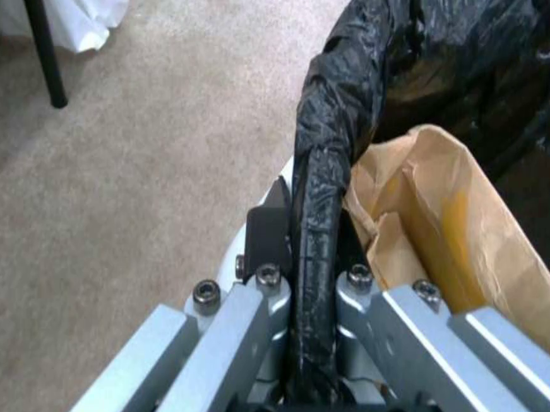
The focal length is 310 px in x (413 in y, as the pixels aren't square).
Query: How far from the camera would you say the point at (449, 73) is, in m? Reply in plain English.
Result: I'd say 0.150 metres.
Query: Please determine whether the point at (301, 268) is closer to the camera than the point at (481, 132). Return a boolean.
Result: true
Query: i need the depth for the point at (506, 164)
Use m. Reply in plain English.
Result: I'd say 0.189 metres.
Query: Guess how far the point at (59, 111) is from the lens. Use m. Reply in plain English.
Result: It's 0.527 metres away.
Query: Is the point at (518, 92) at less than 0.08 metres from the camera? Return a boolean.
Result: false
